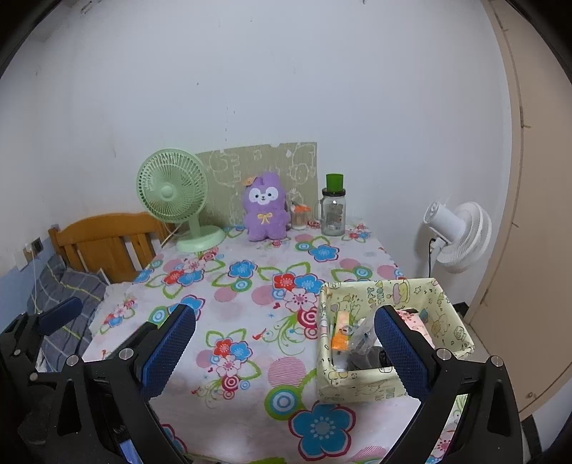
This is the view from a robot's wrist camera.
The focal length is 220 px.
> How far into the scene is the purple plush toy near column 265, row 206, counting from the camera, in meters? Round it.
0.66 m
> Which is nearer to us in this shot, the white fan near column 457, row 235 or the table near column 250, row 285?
the table
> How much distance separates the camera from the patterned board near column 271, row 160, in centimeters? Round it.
71 cm
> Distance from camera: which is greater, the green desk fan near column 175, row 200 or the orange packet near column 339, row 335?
the green desk fan
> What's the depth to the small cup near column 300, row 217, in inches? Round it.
28 in
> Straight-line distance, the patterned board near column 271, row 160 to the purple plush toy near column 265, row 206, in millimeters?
176 mm
